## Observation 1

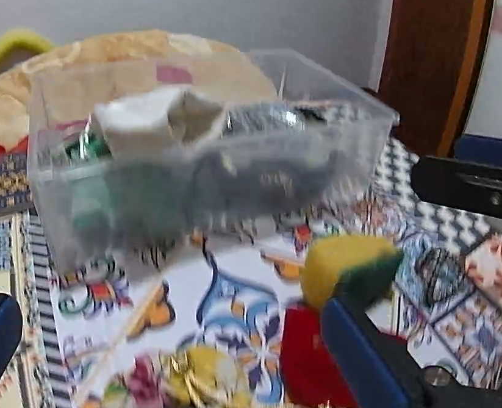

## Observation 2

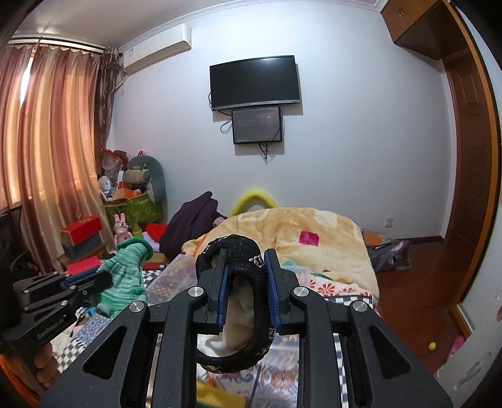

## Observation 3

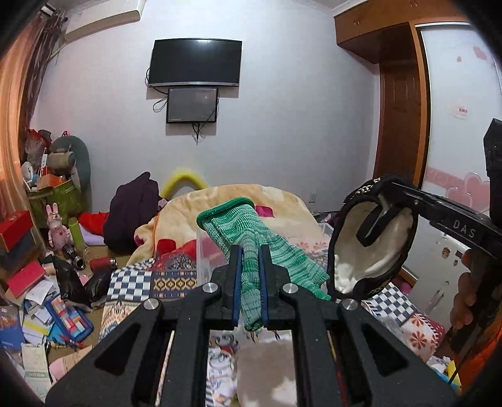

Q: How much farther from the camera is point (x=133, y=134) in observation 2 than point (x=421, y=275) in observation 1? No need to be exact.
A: 1509 mm
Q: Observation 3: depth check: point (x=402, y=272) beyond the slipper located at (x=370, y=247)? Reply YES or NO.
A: YES
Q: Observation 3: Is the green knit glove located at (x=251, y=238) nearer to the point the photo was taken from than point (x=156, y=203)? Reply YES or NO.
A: YES
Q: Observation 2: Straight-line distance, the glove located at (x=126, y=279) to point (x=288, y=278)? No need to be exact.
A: about 171 mm
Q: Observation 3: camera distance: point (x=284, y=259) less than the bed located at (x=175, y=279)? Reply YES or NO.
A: YES
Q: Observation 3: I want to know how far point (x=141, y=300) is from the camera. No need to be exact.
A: about 246 mm
